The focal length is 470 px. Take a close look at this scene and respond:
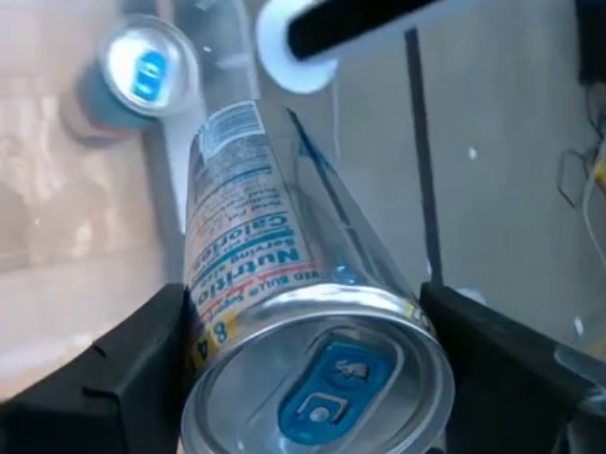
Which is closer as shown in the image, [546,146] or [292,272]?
[292,272]

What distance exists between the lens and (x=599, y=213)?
2.427 meters

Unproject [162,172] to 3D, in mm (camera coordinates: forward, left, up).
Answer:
(388, 117, 45)

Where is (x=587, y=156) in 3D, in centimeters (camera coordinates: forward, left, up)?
(235.0, -132.8, 32.7)

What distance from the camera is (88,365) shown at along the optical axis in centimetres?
6.7

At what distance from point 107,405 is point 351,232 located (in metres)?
0.068

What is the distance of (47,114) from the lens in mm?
337

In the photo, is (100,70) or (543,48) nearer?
(100,70)

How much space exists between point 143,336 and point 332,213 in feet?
0.185

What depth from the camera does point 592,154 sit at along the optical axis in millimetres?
2372

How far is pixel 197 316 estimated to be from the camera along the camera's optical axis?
0.316ft

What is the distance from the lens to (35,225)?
1.100 ft

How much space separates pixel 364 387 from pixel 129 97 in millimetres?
205

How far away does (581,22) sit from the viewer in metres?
2.384

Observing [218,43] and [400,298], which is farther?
[218,43]

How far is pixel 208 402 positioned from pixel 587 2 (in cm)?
284.3

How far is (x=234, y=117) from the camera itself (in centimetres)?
16.9
